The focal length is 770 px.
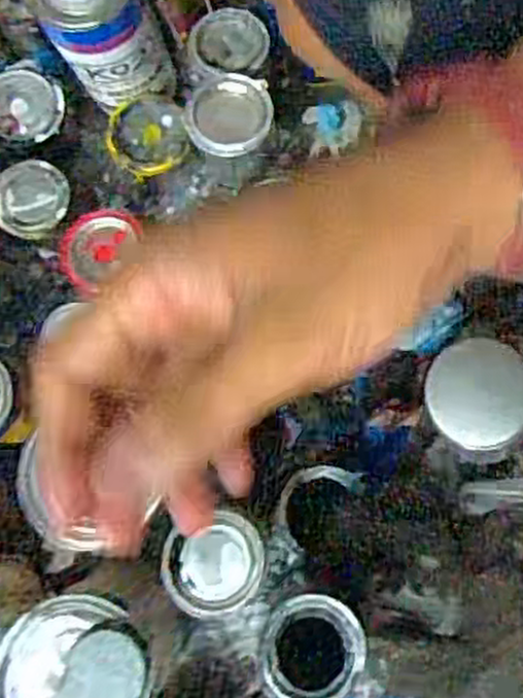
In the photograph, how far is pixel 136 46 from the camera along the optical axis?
614 millimetres

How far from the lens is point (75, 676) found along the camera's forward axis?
59.2 cm

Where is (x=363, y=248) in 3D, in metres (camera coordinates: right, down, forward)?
(0.030, -0.030, 0.218)

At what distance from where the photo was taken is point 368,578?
65.8cm

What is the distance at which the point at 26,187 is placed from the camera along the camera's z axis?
0.677 m

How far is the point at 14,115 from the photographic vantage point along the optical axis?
0.683 m

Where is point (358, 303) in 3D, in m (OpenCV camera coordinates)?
(0.028, -0.014, 0.218)

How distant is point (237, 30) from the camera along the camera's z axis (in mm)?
685

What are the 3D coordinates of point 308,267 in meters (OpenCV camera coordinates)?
(0.014, -0.024, 0.217)

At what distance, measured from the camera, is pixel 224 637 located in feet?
2.317

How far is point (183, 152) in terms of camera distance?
67.7 cm

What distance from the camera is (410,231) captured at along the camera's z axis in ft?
0.720

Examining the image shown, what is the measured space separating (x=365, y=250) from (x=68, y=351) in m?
0.092

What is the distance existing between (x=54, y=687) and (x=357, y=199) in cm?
48.7

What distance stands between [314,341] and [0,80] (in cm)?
57.4

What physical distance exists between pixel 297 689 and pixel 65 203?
16.46 inches
